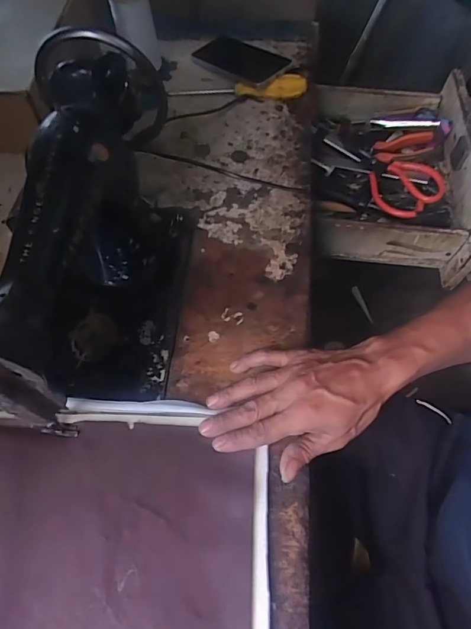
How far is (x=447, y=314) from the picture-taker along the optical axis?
0.418 metres

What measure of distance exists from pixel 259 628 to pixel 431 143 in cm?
74.8

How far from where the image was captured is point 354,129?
2.401 ft

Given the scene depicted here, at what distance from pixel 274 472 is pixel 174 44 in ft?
2.310

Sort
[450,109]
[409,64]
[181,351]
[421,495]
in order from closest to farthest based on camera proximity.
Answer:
[181,351] < [421,495] < [450,109] < [409,64]

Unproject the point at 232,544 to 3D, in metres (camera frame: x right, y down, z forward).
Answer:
(-0.002, 0.202, 0.370)

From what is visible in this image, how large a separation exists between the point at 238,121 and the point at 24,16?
0.325 metres

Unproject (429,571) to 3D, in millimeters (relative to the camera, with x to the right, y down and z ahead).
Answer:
(220, 292, 478)

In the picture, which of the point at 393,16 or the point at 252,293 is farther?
the point at 393,16

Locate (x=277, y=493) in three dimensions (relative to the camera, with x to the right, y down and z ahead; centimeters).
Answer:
(4.0, 16.7, 39.3)

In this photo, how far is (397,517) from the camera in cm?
51.3

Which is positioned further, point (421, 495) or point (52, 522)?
point (421, 495)

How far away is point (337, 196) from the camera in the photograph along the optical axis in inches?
26.91

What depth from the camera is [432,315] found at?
0.420 metres

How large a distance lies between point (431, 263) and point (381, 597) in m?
0.489

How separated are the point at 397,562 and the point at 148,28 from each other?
0.808 metres

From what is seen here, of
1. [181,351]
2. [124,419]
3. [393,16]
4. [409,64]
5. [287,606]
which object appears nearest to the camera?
[287,606]

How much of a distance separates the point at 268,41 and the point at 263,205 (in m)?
0.355

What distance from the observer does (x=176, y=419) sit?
42.2 centimetres

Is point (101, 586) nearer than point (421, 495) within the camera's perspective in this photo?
Yes

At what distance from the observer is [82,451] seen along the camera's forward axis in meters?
0.400

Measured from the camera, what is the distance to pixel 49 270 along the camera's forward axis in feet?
1.083

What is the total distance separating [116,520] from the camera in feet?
1.229
